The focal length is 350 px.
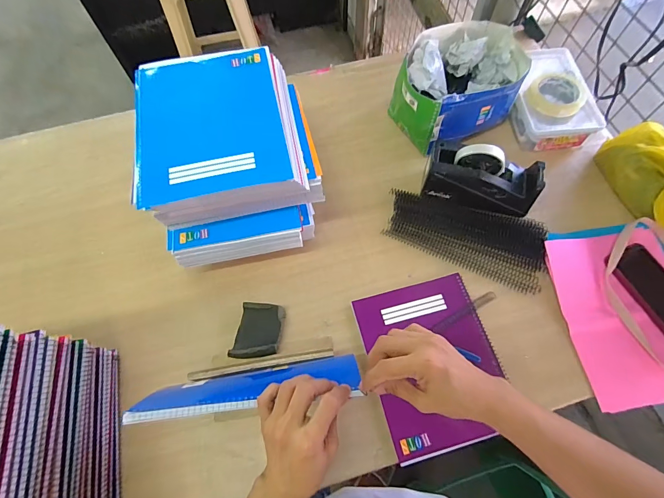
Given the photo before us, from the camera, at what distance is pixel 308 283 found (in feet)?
2.071

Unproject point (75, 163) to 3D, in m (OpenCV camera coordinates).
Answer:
(-0.568, -0.190, 0.770)

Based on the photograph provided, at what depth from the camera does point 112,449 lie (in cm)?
51.2

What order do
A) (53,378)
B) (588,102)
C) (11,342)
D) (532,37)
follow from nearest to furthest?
(11,342)
(53,378)
(588,102)
(532,37)

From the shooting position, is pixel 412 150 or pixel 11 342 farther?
pixel 412 150

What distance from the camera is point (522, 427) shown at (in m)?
0.315

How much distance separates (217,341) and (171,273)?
0.557 feet

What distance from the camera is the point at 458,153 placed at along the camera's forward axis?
638 millimetres

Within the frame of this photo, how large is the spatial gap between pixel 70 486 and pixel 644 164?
3.327 feet

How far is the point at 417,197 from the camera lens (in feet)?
2.236

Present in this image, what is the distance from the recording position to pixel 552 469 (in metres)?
0.317

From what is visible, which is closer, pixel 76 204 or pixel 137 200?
pixel 137 200

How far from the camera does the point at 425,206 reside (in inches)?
26.53

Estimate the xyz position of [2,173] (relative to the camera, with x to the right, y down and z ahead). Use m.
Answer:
(-0.726, -0.166, 0.765)

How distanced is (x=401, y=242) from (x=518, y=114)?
39.5cm

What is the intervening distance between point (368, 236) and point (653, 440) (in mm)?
905

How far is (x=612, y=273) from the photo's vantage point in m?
0.623

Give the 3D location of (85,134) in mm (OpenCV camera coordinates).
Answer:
(-557, -259, 783)

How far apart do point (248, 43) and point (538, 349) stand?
6.459 ft

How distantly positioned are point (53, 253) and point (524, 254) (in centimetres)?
90.7

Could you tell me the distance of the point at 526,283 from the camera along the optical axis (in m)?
0.618

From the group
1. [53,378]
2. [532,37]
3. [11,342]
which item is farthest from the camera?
[532,37]

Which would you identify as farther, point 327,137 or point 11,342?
point 327,137
